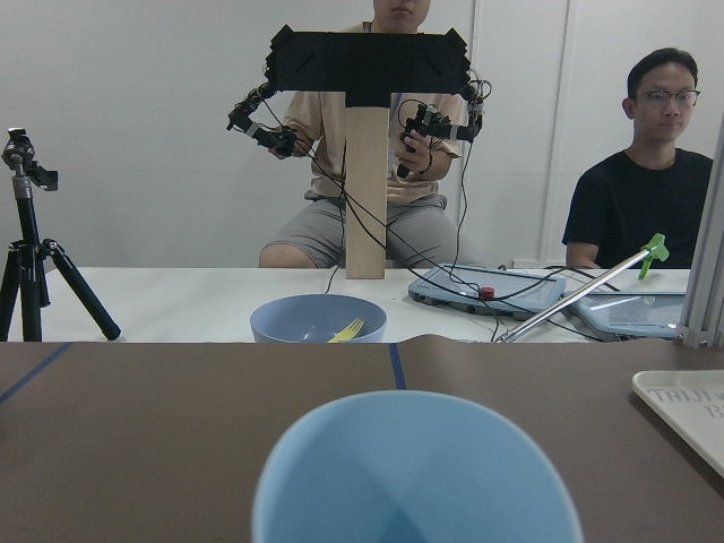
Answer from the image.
* **the surface at (x=165, y=270) z distance from camera:** 1.3 metres
* **the surface at (x=560, y=440) camera depth:** 0.5 metres
* **greater camera distance (the surface at (x=550, y=140), the surface at (x=160, y=474)):** the surface at (x=550, y=140)
* **viewer distance to the surface at (x=137, y=180):** 2.4 metres
* **excess range of the surface at (x=128, y=77) relative to the surface at (x=629, y=511):** 1.9 metres
* **estimated 3D distance, the surface at (x=629, y=511) to the surface at (x=160, y=474):** 0.4 metres
